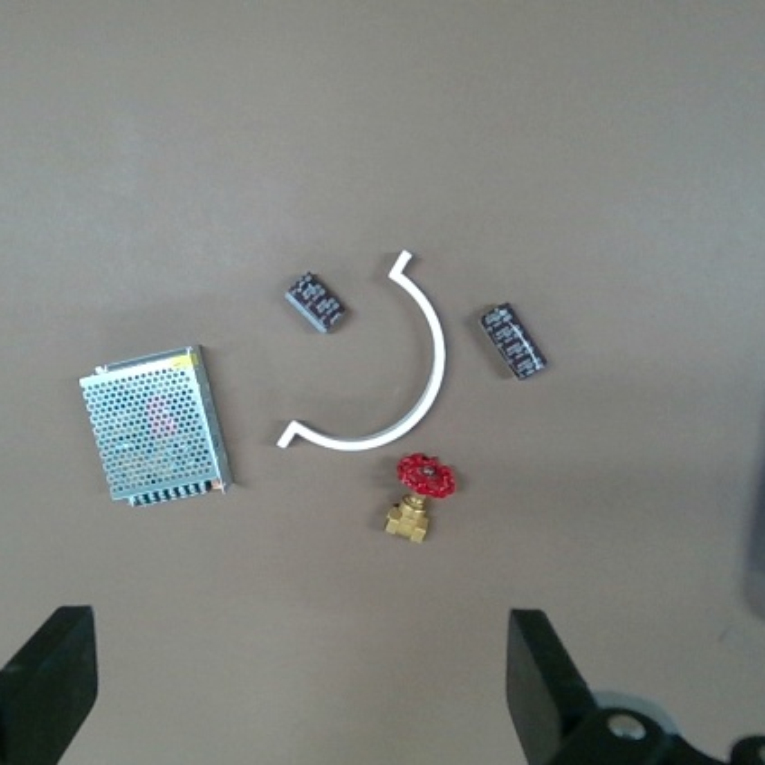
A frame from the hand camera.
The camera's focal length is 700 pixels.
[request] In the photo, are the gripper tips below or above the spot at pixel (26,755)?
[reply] The gripper tips appear above the spot at pixel (26,755) in the photo.
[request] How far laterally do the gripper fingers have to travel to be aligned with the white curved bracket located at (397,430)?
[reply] Around 5.5 cm to the right.
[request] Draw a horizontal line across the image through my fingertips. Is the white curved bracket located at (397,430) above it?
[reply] Yes.
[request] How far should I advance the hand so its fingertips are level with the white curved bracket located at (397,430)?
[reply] Around 44.0 cm forward.
